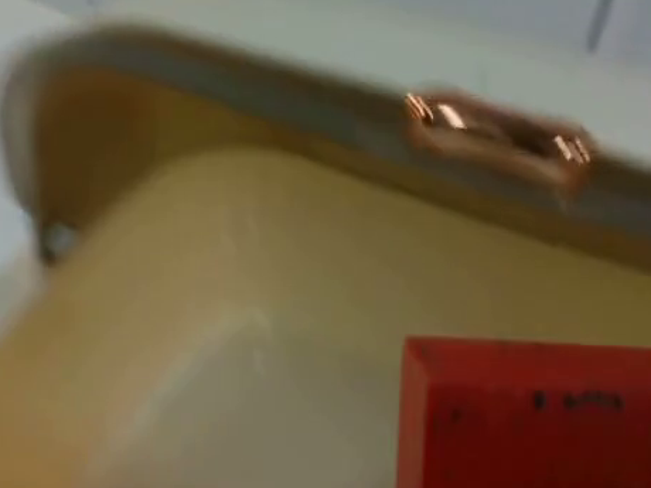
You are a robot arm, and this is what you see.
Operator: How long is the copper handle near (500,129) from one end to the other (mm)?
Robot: Roughly 51 mm at its longest.
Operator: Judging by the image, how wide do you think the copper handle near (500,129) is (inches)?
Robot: It's about 0.6 in across.
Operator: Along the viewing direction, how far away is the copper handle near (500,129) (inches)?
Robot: It's roughly 8.8 in from the lens.
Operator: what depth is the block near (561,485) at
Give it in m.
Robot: Its depth is about 0.103 m.
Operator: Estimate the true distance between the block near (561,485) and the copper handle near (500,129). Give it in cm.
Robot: 14.2 cm or so.
